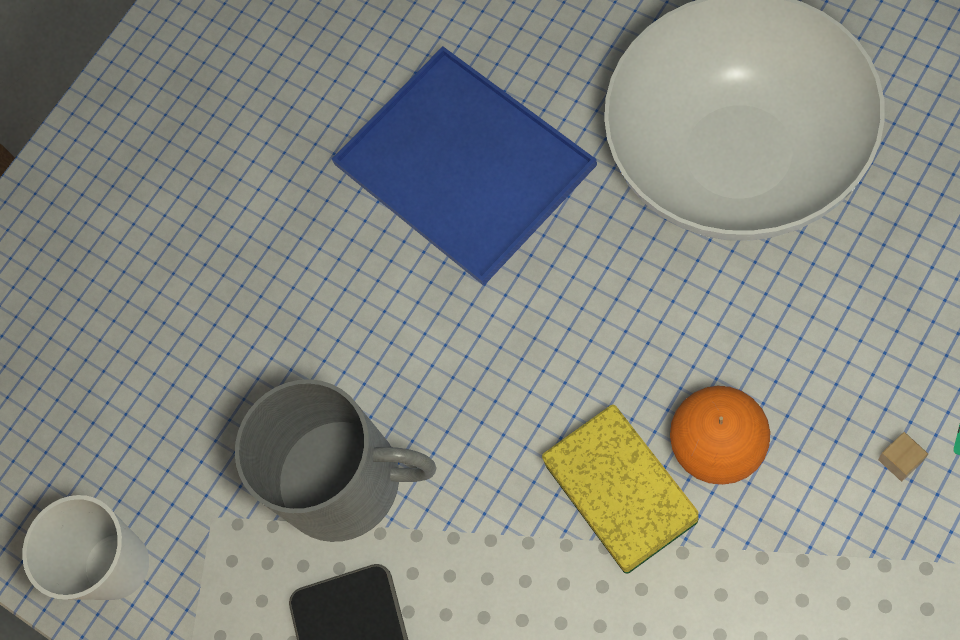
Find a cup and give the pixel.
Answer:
[83, 552]

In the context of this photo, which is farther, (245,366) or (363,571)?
(245,366)

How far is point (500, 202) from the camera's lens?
3.308ft

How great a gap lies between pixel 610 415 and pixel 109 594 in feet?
1.224

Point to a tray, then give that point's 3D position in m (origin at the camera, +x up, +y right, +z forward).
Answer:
(464,164), at (0.123, -0.012, 1.025)

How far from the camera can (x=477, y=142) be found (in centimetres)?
103.0

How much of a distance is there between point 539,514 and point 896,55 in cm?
45.2

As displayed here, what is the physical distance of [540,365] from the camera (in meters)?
0.960

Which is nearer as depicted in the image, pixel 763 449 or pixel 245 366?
pixel 763 449

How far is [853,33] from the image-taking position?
1.017 metres

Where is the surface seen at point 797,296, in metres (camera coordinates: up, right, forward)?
(0.017, 0.233, 0.949)

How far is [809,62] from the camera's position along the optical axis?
3.220 ft

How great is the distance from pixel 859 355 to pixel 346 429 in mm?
376

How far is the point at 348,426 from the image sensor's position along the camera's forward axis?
961 mm

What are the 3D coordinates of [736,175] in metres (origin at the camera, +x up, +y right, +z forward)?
(0.110, 0.195, 0.986)

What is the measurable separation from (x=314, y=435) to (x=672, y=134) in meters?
0.358

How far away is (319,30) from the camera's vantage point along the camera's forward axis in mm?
1093

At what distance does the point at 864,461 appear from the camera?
2.953 ft

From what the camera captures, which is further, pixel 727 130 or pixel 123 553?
pixel 727 130
